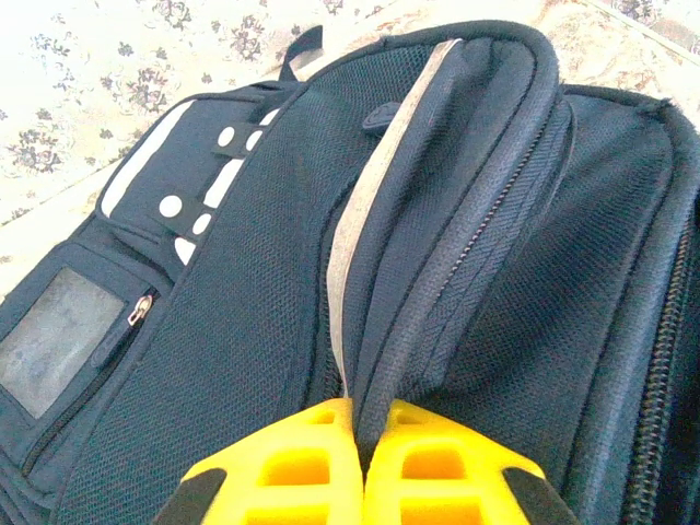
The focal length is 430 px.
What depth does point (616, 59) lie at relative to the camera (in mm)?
454

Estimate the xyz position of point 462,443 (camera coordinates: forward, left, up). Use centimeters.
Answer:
(7.0, -1.9, -2.9)

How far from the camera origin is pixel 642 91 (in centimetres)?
43.3

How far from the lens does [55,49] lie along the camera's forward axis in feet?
1.21

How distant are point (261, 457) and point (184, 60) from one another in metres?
0.46

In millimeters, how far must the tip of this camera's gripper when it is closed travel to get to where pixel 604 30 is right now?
567

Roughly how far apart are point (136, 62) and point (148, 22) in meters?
0.04

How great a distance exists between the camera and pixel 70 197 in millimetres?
417

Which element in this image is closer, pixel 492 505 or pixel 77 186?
pixel 492 505

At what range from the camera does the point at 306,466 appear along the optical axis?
2.81 inches

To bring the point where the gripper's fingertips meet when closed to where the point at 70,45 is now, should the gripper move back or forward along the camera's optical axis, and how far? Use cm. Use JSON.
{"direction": "forward", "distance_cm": 28.1}

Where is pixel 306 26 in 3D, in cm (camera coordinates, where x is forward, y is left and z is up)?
(48.4, 4.6, 26.8)

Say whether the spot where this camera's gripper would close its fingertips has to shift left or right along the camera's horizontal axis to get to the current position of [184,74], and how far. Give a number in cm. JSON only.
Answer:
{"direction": "left", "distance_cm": 16.9}

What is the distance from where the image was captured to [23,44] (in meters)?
0.35

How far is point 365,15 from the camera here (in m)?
0.52

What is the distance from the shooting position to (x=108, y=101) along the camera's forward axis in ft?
1.40

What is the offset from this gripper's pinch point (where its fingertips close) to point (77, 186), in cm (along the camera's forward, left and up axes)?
(33.3, 27.2, 11.1)

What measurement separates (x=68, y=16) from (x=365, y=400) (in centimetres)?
43.8

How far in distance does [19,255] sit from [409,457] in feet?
1.45

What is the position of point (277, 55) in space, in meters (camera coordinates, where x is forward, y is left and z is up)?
(0.480, 0.079, 0.233)

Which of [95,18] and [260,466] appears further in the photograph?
[95,18]

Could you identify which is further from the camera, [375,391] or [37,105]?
[37,105]

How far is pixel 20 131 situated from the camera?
1.300ft

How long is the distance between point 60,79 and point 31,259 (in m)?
0.17
